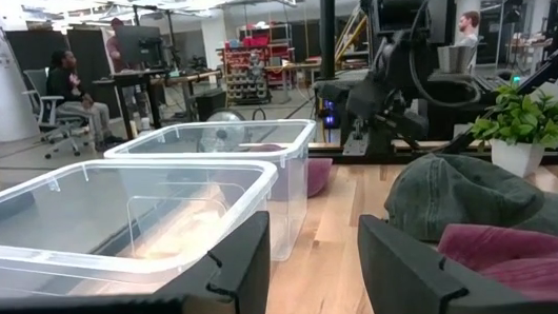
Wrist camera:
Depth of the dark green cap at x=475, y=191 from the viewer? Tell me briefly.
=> From the lens, the dark green cap at x=475, y=191 is about 0.433 meters away.
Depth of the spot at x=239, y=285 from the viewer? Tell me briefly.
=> From the lens, the spot at x=239, y=285 is about 0.062 meters away.
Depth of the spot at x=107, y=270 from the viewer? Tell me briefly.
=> From the lens, the spot at x=107, y=270 is about 0.197 meters away.
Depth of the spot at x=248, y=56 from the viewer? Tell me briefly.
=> From the lens, the spot at x=248, y=56 is about 4.787 meters away.
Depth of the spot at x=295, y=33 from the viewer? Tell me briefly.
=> From the lens, the spot at x=295, y=33 is about 4.974 meters away.
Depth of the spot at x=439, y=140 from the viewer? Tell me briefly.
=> From the lens, the spot at x=439, y=140 is about 1.018 meters away.
